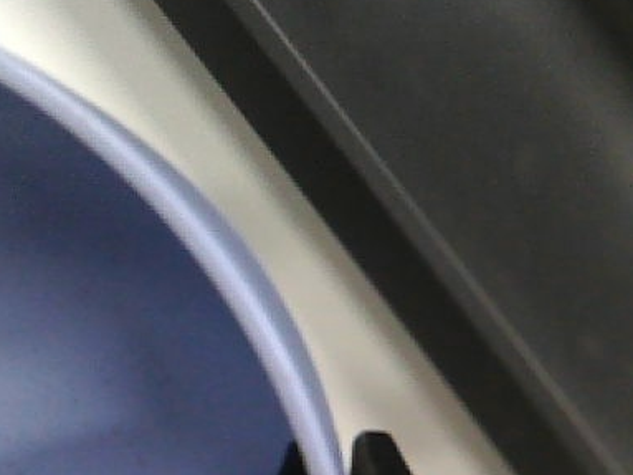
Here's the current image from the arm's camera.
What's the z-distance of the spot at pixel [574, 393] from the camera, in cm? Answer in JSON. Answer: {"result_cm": 21.2}
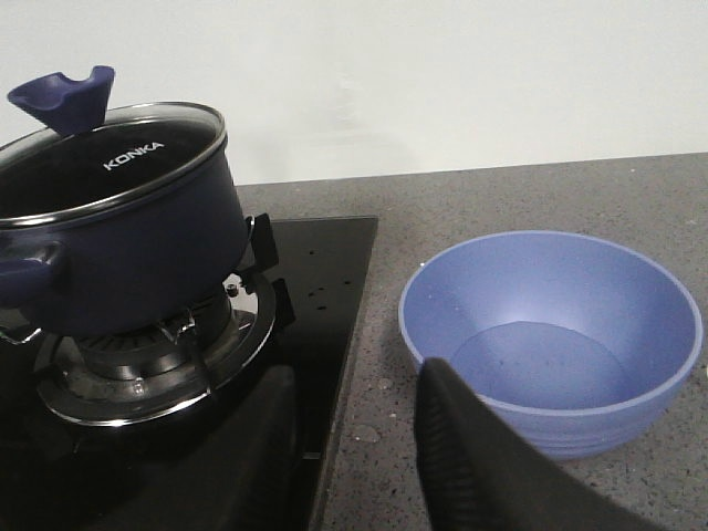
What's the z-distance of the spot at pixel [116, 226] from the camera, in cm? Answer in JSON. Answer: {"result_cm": 29.0}
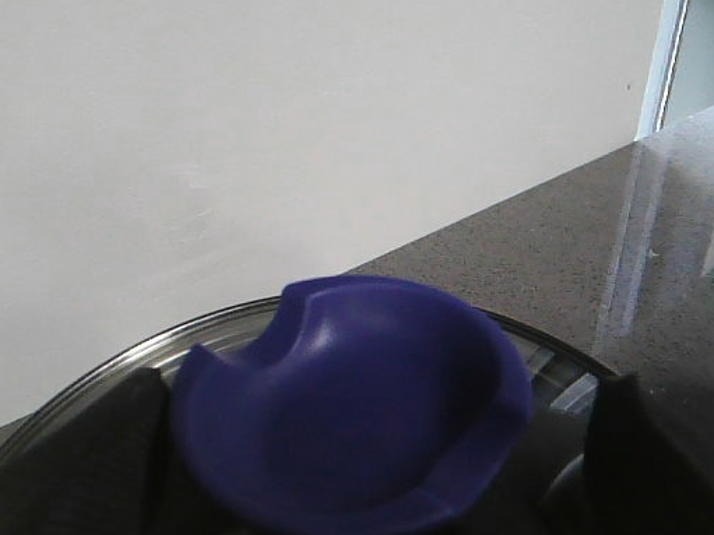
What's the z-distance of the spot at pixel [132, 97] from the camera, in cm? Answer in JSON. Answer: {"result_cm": 34.3}
